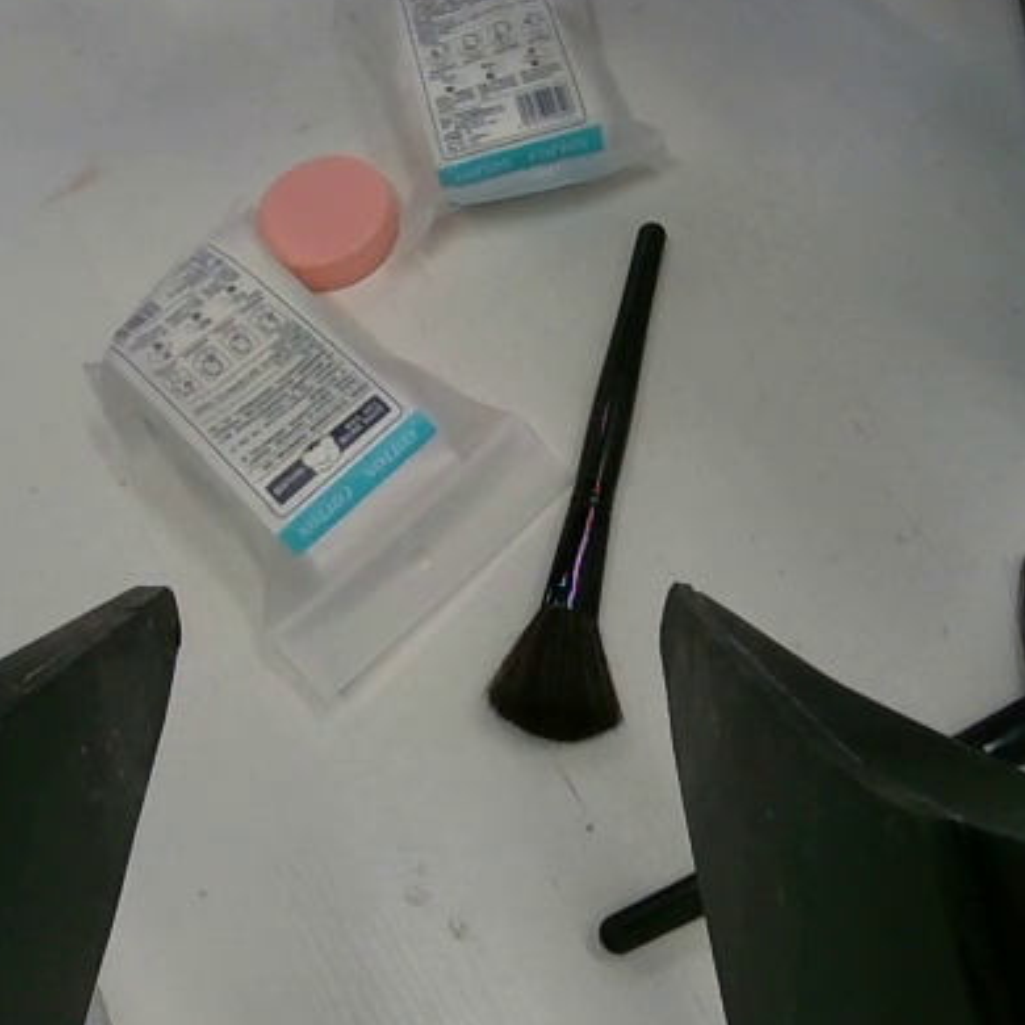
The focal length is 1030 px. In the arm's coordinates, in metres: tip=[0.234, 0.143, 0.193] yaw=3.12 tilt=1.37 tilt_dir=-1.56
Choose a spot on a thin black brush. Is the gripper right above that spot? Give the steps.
Thin black brush: pixel (550, 689)
Where the gripper would land: (548, 829)
Offset right in the image ≈ 0.003 m
Offset up in the image ≈ 0.039 m
Image right, in the arm's axes = (cos(yaw), sin(yaw)) = (cos(3.12), sin(3.12)) = (-1.000, 0.022)
Image up, in the arm's axes = (-sin(yaw), cos(yaw)) = (-0.022, -1.000)
Move = offset right * image right + offset up * image up = 0.003 * (-1.000, 0.022) + 0.039 * (-0.022, -1.000) = (-0.004, -0.039) m
New position = tip + move = (0.234, 0.143) + (-0.004, -0.039) = (0.230, 0.104) m
Length of the move = sqrt((-0.004)^2 + (-0.039)^2) = 0.039 m
Lined up (within 0.02 m)? 0.039 >= 0.02, so no
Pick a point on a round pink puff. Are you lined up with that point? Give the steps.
Round pink puff: pixel (329, 216)
Where the gripper would land: (548, 829)
Offset right in the image ≈ -0.075 m
Offset up in the image ≈ 0.228 m
Image right, in the arm's axes = (cos(yaw), sin(yaw)) = (cos(3.12), sin(3.12)) = (-1.000, 0.022)
Image up, in the arm's axes = (-sin(yaw), cos(yaw)) = (-0.022, -1.000)
Move = offset right * image right + offset up * image up = -0.075 * (-1.000, 0.022) + 0.228 * (-0.022, -1.000) = (0.070, -0.230) m
New position = tip + move = (0.234, 0.143) + (0.070, -0.230) = (0.304, -0.087) m
Length of the move = sqrt(0.070^2 + (-0.230)^2) = 0.240 m
Lined up (within 0.02 m)? 0.240 >= 0.02, so no
